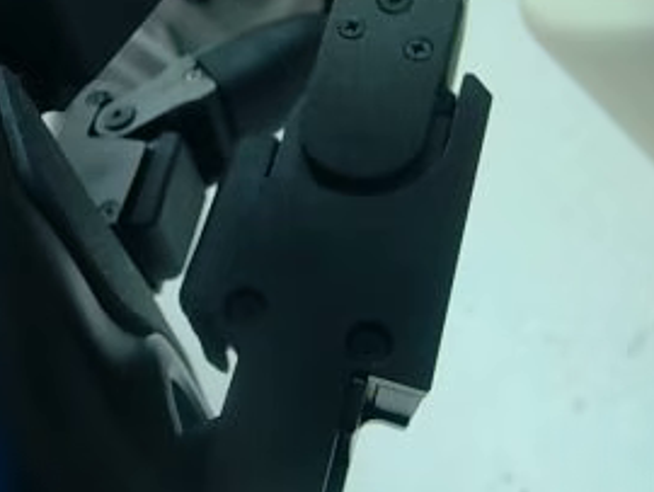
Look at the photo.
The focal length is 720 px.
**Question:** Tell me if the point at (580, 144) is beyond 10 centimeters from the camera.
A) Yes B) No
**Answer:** A) Yes

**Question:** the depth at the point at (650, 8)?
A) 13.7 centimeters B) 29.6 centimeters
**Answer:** A) 13.7 centimeters

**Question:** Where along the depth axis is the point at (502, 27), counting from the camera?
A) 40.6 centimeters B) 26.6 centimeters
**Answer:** A) 40.6 centimeters

